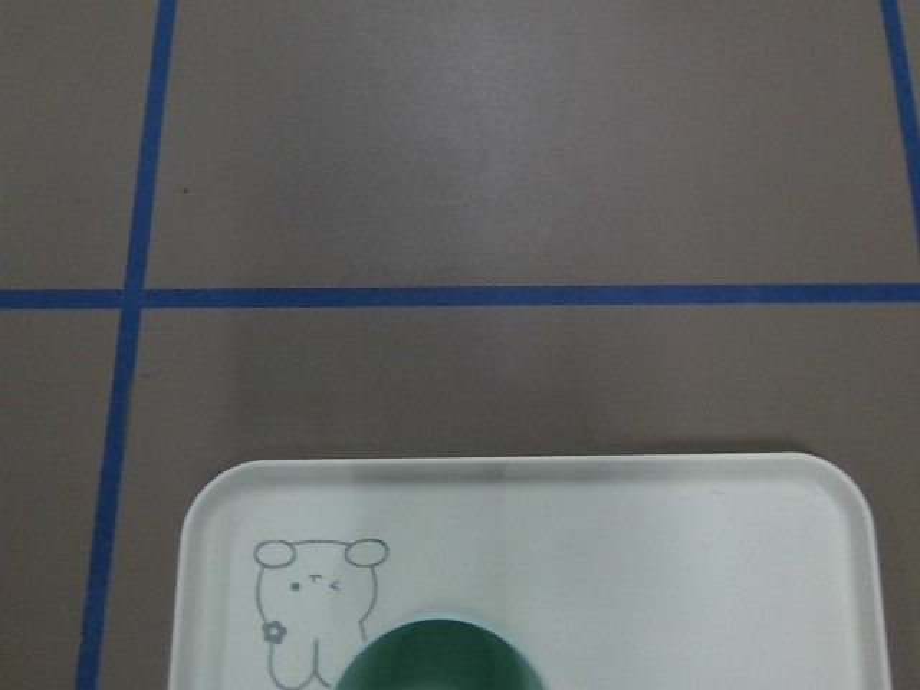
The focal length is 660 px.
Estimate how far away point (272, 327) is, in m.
0.33
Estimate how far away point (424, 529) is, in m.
0.30
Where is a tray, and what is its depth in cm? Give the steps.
Position in the image: (634, 571)
Opposite edges: (178, 572), (877, 572)
Size in pixels = 877 - 178 = 699 px
Real size ≈ 31.5 cm
Distance from the camera = focal length * real size / size in pixels = 660 * 31.5 / 699 = 29.7 cm
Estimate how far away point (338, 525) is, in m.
0.30
